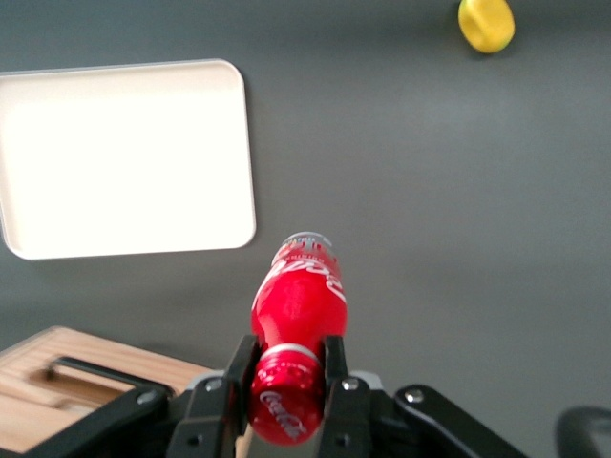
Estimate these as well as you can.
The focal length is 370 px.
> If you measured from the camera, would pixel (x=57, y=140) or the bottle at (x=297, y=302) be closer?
bottle at (x=297, y=302)
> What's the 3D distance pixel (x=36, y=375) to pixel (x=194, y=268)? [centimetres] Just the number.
22.9
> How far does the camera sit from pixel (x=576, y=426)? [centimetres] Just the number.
58.8
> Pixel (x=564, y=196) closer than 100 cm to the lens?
Yep
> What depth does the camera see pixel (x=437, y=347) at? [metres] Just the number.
0.568
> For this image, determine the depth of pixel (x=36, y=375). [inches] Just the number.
17.8
